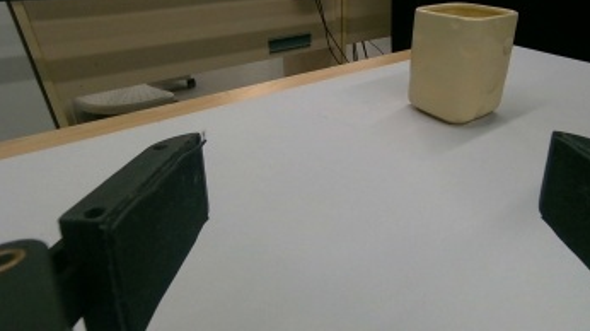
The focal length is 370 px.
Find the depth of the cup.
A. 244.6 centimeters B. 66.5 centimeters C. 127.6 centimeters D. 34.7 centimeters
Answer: D. 34.7 centimeters
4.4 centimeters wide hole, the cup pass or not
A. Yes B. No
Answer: B. No
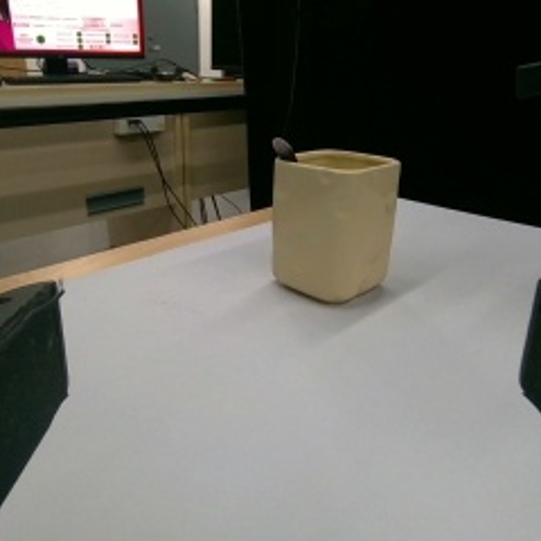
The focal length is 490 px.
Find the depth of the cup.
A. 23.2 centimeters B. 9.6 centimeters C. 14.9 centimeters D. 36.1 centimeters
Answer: D. 36.1 centimeters
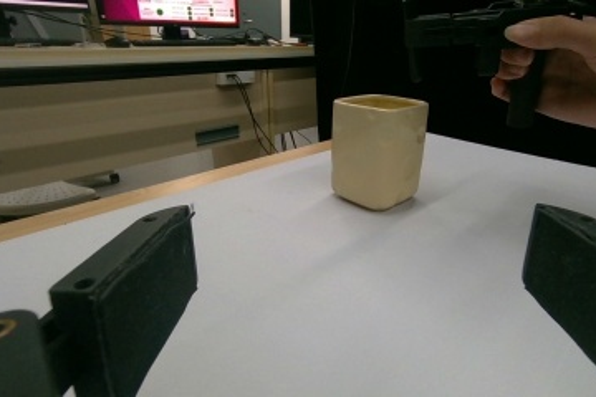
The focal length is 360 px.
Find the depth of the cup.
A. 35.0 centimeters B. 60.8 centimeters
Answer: A. 35.0 centimeters
